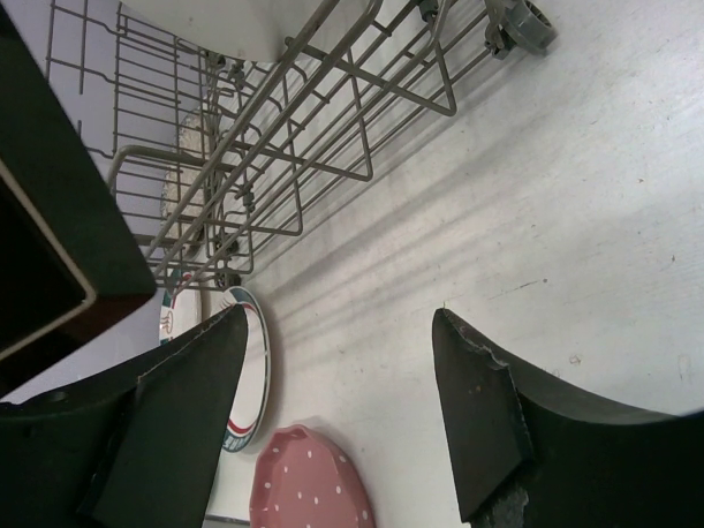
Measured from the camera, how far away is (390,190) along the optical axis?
1.270ft

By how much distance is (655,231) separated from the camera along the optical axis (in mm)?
221

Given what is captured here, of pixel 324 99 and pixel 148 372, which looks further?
pixel 324 99

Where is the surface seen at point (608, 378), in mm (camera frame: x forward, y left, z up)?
(230, -134, -60)

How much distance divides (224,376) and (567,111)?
0.25 m

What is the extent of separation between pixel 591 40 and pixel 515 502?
0.895ft

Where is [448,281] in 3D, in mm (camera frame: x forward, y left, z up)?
(324, -70, -13)

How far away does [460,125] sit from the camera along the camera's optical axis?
0.33m

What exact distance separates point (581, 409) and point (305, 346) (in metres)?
0.41

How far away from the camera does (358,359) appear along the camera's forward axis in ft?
1.30

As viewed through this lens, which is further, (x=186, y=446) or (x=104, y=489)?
(x=186, y=446)

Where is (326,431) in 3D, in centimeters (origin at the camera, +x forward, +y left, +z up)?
(42.5, 2.4, -15.9)

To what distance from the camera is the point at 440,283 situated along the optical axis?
13.00 inches

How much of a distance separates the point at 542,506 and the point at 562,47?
283 millimetres

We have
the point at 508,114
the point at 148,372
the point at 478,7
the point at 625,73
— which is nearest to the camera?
the point at 148,372

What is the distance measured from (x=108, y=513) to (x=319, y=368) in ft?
1.24

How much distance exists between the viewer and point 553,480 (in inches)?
2.35

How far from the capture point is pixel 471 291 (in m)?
0.31

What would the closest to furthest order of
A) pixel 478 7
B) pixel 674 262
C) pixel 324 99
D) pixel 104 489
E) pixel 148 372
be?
pixel 104 489 < pixel 148 372 < pixel 674 262 < pixel 478 7 < pixel 324 99

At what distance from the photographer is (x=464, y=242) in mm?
317

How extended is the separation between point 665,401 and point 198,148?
776 millimetres

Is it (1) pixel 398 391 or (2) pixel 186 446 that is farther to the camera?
(1) pixel 398 391

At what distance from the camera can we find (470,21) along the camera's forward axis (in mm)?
329
